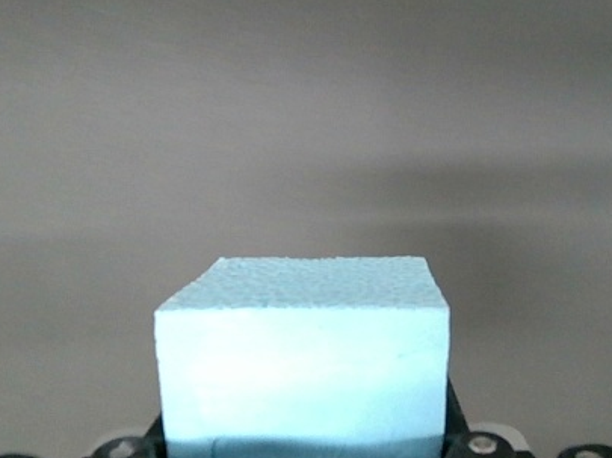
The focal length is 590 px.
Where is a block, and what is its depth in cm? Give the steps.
Pixel: (302, 365)
Opposite edges: (162, 405), (445, 405)
Apparent size = 445 - 162 = 283 px
Actual size: about 6.0 cm
Depth = focal length * actual size / apparent size = 590 * 6.0 / 283 = 12.5 cm
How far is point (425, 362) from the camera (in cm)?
12.4
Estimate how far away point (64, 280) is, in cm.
36.8
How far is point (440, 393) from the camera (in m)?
0.125
